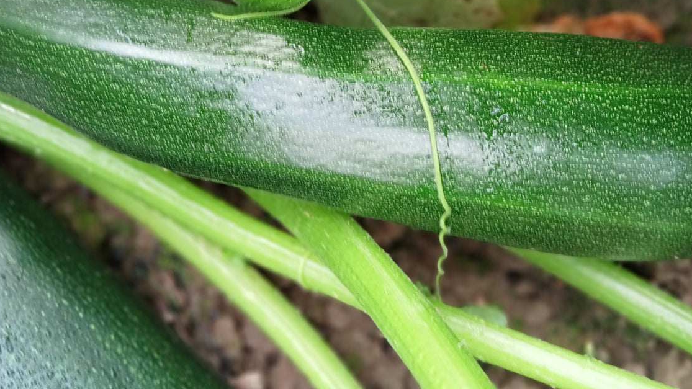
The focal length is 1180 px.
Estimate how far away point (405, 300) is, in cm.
31.5
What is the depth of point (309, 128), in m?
0.311
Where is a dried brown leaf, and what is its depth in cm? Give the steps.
Pixel: (607, 26)
Endpoints: (526, 26), (660, 28)
Apparent span = sqrt((660 - 526)^2 + (28 - 26)^2) = 134 px
Physical span: about 4.8 cm
Distance = focal length * physical span / apparent span = 1180 * 4.8 / 134 = 42.3 cm
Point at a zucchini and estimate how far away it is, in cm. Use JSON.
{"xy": [371, 129], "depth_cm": 31.1}
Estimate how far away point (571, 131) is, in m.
0.312
